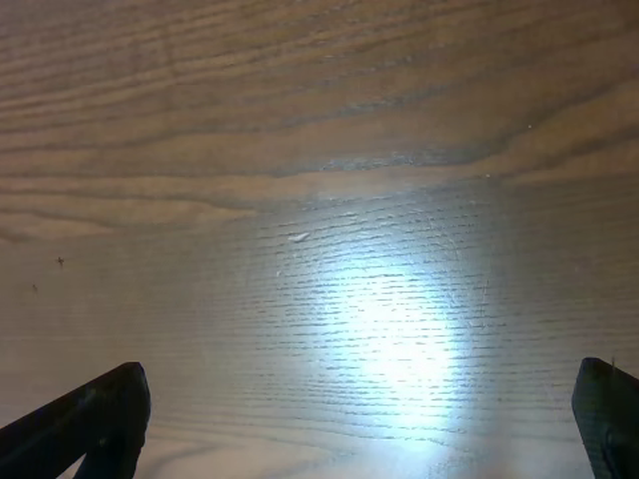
**depth from camera for the point at (87, 441)
Give it in centimetres. Number only.**
7.8

**depth from camera for the point at (574, 164)
Give it in centimetres. Number only.**
19.7

**depth from camera for the point at (261, 242)
Give it in centimetres. Number only.**
26.6

**depth from camera for the point at (356, 361)
Give it in centimetres. Number only.**
27.5

**depth from camera for the point at (285, 101)
Give it in centimetres. Number only.**
23.1

**depth from camera for the point at (208, 281)
Give it in centimetres. Number only.**
28.8

